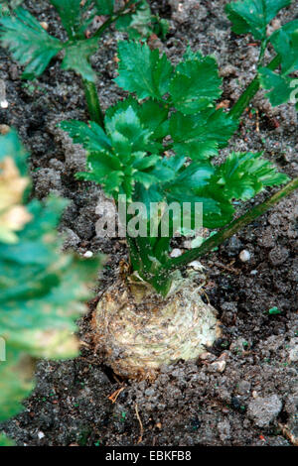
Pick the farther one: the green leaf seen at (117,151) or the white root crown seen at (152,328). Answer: Probably the white root crown.
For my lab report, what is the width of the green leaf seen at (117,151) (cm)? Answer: That'd be about 6.8 centimeters.
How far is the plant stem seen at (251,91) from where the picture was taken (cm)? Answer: Maybe 63.3 centimeters.
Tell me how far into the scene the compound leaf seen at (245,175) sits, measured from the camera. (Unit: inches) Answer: 24.0 inches or so.
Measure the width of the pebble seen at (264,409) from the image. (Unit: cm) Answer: 2.5 centimeters
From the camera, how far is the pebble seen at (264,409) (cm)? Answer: That's 69.6 centimeters.
